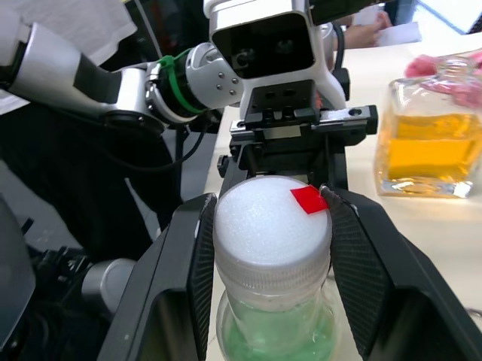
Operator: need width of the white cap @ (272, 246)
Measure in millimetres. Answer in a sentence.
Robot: The real width of the white cap @ (272, 246) is roughly 33 millimetres.
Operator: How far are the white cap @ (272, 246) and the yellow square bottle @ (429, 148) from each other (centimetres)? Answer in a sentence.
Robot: A straight line from the white cap @ (272, 246) to the yellow square bottle @ (429, 148) would be 26.9 centimetres long.
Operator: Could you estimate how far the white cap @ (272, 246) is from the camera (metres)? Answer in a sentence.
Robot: The distance from the camera to the white cap @ (272, 246) is 0.081 metres.
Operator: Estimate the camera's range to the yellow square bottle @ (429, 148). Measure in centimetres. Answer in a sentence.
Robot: In this image, the depth of the yellow square bottle @ (429, 148) is roughly 28.1 centimetres.
